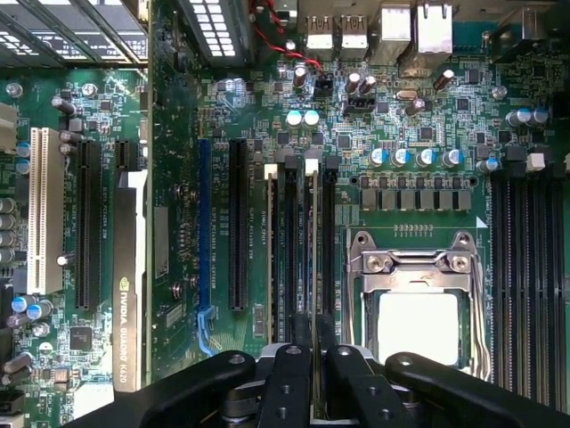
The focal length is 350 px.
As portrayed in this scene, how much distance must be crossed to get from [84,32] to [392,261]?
190 millimetres

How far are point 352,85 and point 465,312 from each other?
13.7 centimetres

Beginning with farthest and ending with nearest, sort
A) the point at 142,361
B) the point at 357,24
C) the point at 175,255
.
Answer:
the point at 357,24
the point at 175,255
the point at 142,361

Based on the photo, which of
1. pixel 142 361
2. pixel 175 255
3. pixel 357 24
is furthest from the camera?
pixel 357 24

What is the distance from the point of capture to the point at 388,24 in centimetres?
16.7

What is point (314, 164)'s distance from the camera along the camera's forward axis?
0.18m

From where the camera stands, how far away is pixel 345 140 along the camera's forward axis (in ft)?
0.64

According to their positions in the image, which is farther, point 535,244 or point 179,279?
point 535,244

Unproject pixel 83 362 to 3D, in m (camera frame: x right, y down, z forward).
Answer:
(-0.110, 0.079, 0.190)

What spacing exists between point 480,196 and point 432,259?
0.04 metres

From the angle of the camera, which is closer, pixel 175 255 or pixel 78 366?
pixel 175 255

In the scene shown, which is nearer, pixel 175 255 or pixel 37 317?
pixel 175 255

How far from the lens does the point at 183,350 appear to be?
0.16m

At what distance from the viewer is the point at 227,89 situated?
19.5 centimetres

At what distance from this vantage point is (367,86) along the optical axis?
18.6 centimetres

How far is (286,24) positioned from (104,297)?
0.17m

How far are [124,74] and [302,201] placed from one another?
0.403 feet

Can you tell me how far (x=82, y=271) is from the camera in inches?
7.26

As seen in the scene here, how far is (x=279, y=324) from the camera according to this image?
187 mm

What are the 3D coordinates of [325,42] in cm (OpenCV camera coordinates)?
(2.1, -9.1, 18.0)

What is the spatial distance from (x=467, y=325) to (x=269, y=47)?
0.605ft

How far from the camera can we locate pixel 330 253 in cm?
18.9

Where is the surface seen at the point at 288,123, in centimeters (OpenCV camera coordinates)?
(0.2, -5.1, 18.9)
